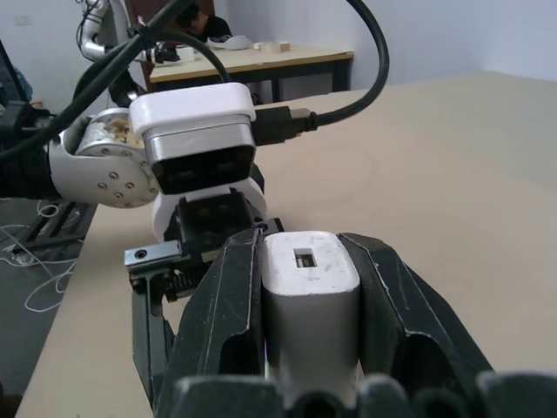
range the white charger located at 312,292 to the spot at pixel 298,358 (centimetres) = 1.7
the spot at pixel 170,215 vs the spot at pixel 423,299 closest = spot at pixel 423,299
the white charger located at 312,292 distance from lens (centimetres) = 7.2
range the spot at pixel 317,305 to the spot at pixel 170,215 (centimetres) = 13.5
the spot at pixel 298,358 camera range (centimetres) = 7.7
camera range gap the spot at pixel 295,219 over the spot at pixel 317,305 (centimetres) = 23.2
